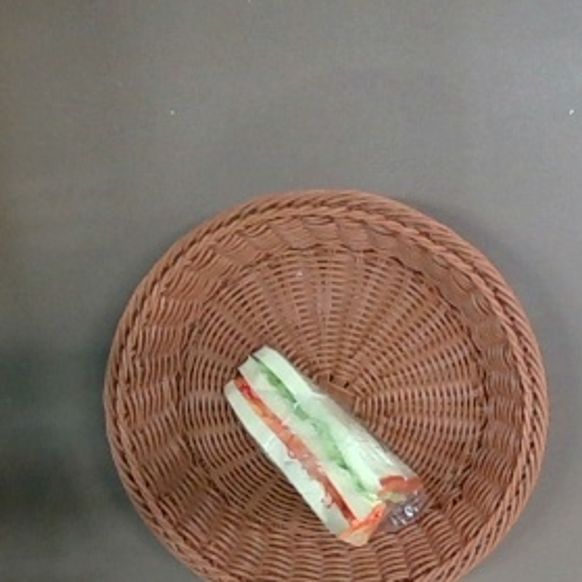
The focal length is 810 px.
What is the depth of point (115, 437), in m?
0.537
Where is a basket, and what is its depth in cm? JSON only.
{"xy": [382, 303], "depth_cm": 55.3}
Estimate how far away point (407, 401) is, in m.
0.572
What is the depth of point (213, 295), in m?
0.554
